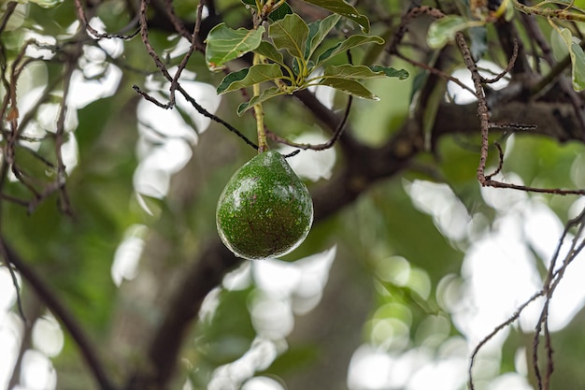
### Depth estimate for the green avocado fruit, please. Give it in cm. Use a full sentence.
Seen from the camera, the green avocado fruit lies at a depth of 109.3 cm.

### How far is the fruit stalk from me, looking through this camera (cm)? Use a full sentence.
Judging by eye, the fruit stalk is 112.0 cm from the camera.

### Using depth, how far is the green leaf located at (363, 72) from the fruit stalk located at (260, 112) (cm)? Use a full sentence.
The actual distance between the green leaf located at (363, 72) and the fruit stalk located at (260, 112) is close to 12.2 cm.

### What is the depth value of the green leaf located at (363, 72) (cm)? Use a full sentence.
Seen from the camera, the green leaf located at (363, 72) lies at a depth of 105.4 cm.

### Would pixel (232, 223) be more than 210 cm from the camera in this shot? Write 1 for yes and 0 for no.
0

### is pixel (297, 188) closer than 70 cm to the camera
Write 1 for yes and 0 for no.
0

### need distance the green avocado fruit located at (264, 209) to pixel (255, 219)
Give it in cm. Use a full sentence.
From the green avocado fruit located at (264, 209) to pixel (255, 219) it is 1.3 cm.

